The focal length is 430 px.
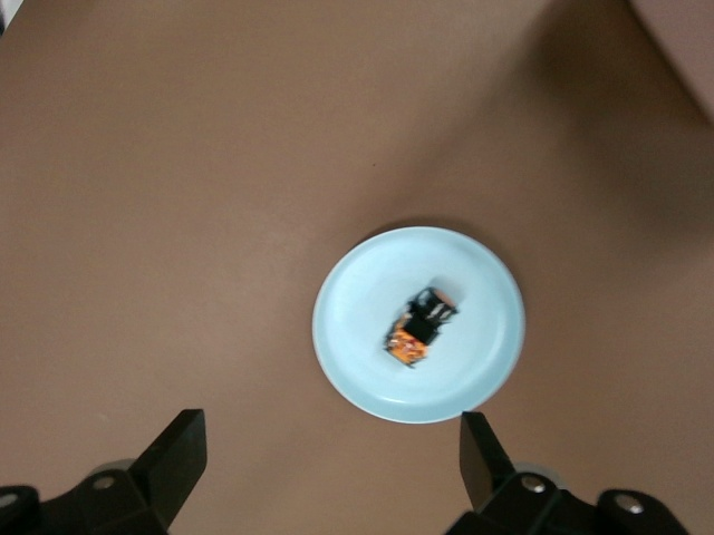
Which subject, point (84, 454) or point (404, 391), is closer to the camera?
point (404, 391)

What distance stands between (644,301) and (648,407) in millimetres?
109

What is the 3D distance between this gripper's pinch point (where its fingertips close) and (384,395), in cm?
25.5

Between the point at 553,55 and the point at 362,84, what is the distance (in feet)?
0.514

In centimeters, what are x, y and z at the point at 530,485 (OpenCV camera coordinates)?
(4.1, 5.1, 10.3)

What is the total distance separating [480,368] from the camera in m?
0.402

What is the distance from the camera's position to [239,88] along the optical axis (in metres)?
0.360

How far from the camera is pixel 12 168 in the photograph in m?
0.380

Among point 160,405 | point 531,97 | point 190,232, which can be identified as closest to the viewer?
point 531,97

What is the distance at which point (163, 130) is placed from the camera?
36.9 centimetres

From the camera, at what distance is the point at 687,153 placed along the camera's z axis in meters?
0.361

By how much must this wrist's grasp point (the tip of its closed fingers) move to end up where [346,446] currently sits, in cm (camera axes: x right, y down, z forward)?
(-0.4, 11.3, 26.9)

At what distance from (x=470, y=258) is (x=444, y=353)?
0.094 metres

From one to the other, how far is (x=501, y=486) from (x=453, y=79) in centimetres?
32.8

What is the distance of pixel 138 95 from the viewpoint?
363 mm

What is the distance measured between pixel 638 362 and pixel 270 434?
0.362 meters

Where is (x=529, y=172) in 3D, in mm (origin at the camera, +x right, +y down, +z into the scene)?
(145, -86, 369)

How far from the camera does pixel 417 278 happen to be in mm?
386

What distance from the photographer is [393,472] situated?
1.438 ft

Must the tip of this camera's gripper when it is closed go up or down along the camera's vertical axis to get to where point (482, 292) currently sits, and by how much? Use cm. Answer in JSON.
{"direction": "up", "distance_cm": 4.4}

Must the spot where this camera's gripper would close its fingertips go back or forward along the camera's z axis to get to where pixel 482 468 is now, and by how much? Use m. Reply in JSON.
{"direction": "back", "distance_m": 0.044}

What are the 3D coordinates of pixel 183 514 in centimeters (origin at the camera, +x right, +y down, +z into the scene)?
(-18.9, 25.8, 45.7)

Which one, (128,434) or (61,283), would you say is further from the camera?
(128,434)

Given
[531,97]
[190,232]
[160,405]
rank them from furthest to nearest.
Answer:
[160,405]
[190,232]
[531,97]

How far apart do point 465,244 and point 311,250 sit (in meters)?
0.135

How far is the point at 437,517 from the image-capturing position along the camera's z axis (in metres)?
0.449
